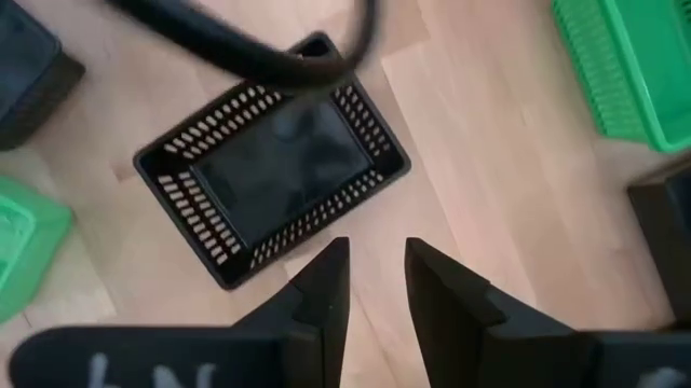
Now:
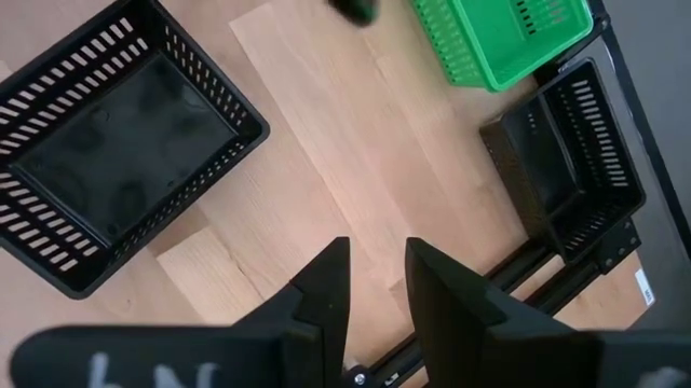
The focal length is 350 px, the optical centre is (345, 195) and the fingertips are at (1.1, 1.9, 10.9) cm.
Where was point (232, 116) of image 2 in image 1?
[372, 146]
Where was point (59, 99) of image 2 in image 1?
[237, 119]
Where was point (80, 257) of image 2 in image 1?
[229, 252]
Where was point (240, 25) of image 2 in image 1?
[390, 62]
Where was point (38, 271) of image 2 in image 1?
[203, 260]
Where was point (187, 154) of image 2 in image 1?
[325, 175]
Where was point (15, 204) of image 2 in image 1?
[192, 200]
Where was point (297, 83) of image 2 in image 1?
[436, 121]
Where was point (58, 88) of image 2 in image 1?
[239, 110]
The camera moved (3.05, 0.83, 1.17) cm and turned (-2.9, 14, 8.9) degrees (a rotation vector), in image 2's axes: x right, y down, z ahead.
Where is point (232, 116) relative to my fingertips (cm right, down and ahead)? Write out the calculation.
Same point in image 1: (372, 146)
Lens distortion: small
With the camera's turn undone = (372, 146) rotated by (2.9, -14, -8.9) degrees = (276, 130)
Parallax in x = 276 - 232 = 44 px
Pixels from centre = 276 - 345 = -69 px
Depth = (focal length * move right - pixels from centre * move ahead) / parallax = (350 * 3.05 - (-69) * 1.17) / 44 = (1067.5 - (-80.73)) / 44 = 1148.23 / 44 = 26.1 cm
Right of the camera = (x - centre x) * depth / focal length = (232 - 345) * 26.1 / 350 = -8.4 cm
Down from the camera = (y - centre y) * depth / focal length = (116 - 195) * 26.1 / 350 = -5.9 cm
Offset = (right, down, depth) - fingertips = (-8.4, -5.9, 26.1) - (1.1, 1.9, 10.9) = (-9.5, -7.8, 15.2) cm
Is that point where the fingertips would close? no
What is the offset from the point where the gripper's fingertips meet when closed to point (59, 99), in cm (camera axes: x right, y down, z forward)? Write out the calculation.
Same point in image 1: (237, 119)
Lens distortion: small
With the camera's turn undone = (237, 119) rotated by (2.9, -14, -8.9) degrees = (118, 117)
Parallax in x = 118 - 59 = 59 px
Pixels from centre = 118 - 345 = -227 px
Depth = (focal length * move right - pixels from centre * move ahead) / parallax = (350 * 3.05 - (-227) * 1.17) / 59 = (1067.5 - (-265.59)) / 59 = 1333.09 / 59 = 22.6 cm
Right of the camera: about -18.6 cm
Down from the camera: about -6.3 cm
Offset = (right, down, depth) - fingertips = (-18.6, -6.3, 22.6) - (1.1, 1.9, 10.9) = (-19.7, -8.2, 11.7) cm
Is that point where the fingertips would close? no
